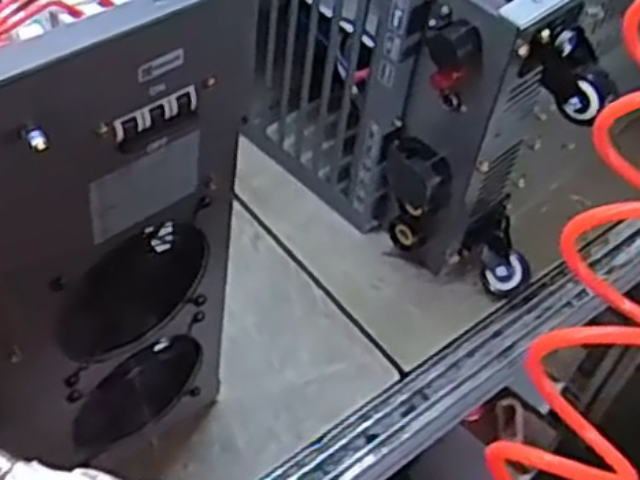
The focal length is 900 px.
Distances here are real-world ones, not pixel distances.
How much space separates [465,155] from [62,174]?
17.59 inches

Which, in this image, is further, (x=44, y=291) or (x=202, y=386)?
(x=202, y=386)

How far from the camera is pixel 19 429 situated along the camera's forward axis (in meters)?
0.588

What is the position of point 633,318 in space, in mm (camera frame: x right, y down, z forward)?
(176, 44, 517)

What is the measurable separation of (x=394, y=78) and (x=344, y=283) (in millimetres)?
219

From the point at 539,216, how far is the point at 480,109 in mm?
311

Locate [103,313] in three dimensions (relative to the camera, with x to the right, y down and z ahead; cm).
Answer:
(-14.5, 4.8, 60.3)

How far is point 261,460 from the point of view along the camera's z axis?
30.57 inches

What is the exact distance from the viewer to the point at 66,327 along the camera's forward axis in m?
0.578

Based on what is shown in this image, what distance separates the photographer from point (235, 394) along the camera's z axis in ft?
2.672

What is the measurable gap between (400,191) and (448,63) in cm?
17.5

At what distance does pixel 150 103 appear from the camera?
47.9 centimetres

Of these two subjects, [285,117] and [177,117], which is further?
[285,117]

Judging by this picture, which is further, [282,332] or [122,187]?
[282,332]

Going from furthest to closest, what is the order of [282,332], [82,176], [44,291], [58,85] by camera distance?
1. [282,332]
2. [44,291]
3. [82,176]
4. [58,85]

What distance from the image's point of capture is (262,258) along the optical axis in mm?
922

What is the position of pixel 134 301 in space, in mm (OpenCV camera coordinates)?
(-126, 41, 613)

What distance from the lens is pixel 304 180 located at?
3.252ft

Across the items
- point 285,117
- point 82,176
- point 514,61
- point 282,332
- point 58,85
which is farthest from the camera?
point 285,117

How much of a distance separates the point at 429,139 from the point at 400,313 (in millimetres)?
179

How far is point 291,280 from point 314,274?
0.025 m

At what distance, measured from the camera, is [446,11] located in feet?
2.394

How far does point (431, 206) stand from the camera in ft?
2.845
